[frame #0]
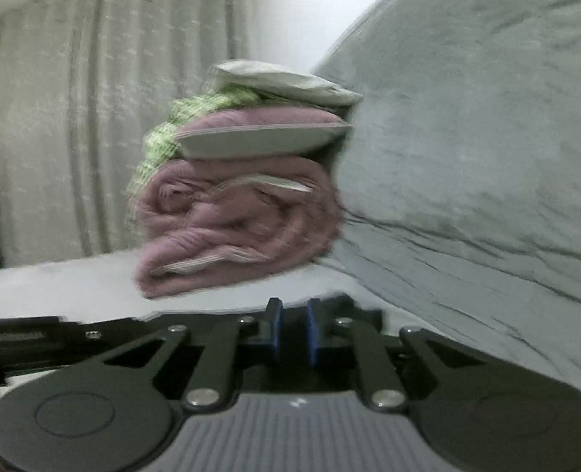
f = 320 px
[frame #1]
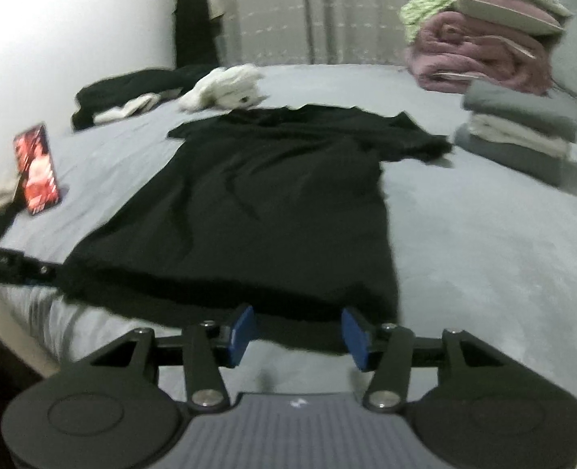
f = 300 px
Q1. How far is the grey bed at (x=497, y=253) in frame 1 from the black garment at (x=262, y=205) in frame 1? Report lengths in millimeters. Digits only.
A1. 243

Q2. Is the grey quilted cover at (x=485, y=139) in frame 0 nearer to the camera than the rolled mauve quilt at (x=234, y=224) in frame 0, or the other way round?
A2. grey quilted cover

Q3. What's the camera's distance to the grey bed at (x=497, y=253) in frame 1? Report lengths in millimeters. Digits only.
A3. 233

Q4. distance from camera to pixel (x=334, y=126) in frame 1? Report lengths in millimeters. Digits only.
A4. 493

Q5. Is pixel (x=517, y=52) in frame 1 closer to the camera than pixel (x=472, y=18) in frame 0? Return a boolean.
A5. False

